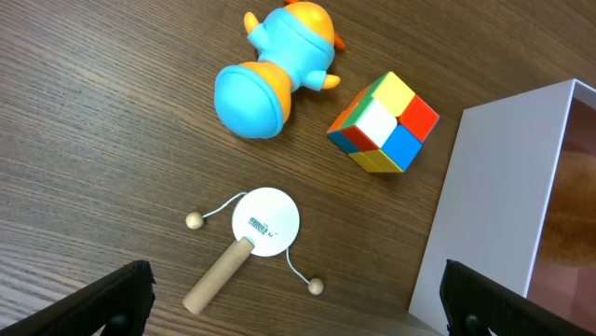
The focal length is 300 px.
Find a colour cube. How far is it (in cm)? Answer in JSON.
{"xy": [379, 131], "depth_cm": 20.2}
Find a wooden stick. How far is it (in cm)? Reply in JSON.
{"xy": [237, 253], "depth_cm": 21.0}
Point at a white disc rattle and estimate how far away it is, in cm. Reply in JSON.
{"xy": [265, 217], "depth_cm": 22.1}
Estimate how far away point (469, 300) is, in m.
0.079
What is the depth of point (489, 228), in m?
0.210
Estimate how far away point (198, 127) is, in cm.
22.1
